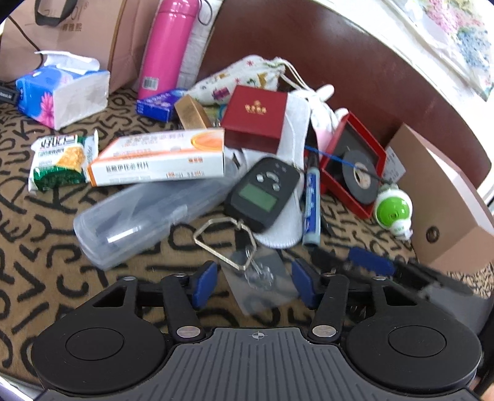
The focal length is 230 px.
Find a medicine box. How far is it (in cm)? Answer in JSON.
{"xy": [160, 162], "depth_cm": 15.7}
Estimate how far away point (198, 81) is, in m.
0.350
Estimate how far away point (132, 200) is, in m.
0.150
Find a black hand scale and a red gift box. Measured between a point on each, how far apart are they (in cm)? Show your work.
Black hand scale: at (262, 194), depth ~ 20.8 cm
Red gift box: at (256, 118), depth ~ 24.5 cm
Gap across the image ~ 8.9 cm
Depth gap = 24.5 - 20.8 = 3.7 cm
Distance = sqrt(gap across the image**2 + depth gap**2) = sqrt(8.9**2 + 3.7**2) = 9.6 cm
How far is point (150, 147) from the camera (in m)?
0.169
